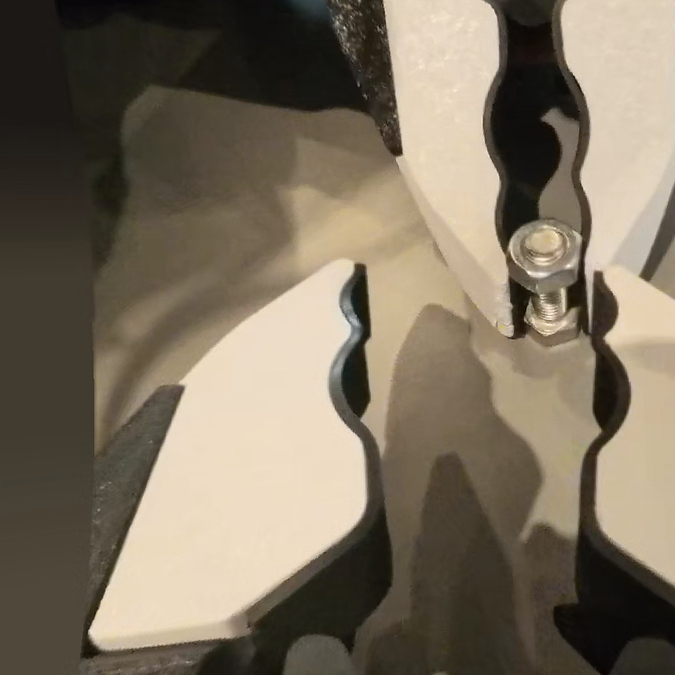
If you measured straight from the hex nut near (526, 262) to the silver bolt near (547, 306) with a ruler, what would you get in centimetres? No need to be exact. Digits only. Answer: 2
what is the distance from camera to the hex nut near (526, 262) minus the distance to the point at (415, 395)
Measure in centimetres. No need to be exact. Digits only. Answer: -3
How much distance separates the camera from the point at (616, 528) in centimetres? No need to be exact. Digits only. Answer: 7
